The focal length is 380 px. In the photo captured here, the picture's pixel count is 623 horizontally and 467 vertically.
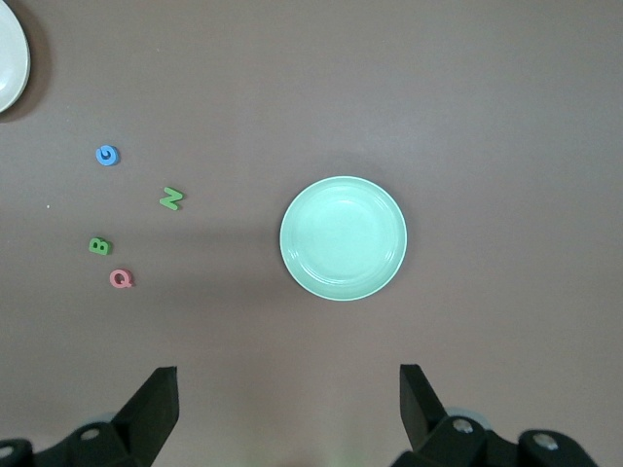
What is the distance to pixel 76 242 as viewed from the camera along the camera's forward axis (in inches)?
24.62

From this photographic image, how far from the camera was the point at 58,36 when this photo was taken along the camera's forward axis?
575 millimetres

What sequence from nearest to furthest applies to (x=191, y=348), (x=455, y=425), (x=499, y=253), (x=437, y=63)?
1. (x=455, y=425)
2. (x=437, y=63)
3. (x=499, y=253)
4. (x=191, y=348)

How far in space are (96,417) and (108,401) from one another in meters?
0.041

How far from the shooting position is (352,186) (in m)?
0.589

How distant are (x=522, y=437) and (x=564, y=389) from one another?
696 millimetres

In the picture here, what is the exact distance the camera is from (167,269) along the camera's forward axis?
62.9 centimetres

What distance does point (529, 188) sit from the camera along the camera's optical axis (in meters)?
0.592

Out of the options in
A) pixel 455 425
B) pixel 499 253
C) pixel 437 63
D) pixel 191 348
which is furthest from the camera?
pixel 191 348

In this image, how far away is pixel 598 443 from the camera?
0.655 meters

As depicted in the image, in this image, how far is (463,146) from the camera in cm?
58.5

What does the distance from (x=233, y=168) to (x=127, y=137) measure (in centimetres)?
17.7

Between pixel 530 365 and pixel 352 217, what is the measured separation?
0.398 metres

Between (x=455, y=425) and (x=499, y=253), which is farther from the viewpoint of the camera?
(x=499, y=253)

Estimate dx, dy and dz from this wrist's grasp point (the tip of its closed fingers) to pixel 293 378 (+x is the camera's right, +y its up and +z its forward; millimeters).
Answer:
(-24, -190, 488)

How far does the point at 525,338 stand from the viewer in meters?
0.630

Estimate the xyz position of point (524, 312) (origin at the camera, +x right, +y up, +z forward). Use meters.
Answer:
(0.351, -0.130, 0.624)

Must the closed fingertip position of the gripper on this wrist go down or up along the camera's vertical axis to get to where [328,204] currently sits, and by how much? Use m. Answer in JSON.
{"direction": "up", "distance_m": 0.108}

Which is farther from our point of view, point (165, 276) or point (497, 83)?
point (165, 276)

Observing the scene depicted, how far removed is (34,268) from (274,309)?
1.358ft

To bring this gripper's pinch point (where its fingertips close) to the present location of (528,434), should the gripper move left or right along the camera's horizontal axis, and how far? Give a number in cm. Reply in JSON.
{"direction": "right", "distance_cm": 6.6}

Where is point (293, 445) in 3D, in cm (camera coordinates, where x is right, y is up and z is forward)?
(-3.6, -37.8, 67.2)

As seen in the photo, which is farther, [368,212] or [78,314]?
[78,314]

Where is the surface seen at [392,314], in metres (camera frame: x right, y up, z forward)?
(0.132, -0.133, 0.630)

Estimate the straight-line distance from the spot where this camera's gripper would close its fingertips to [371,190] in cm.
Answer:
45.4

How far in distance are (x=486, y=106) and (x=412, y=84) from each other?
0.119 m

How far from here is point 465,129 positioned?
58.1cm
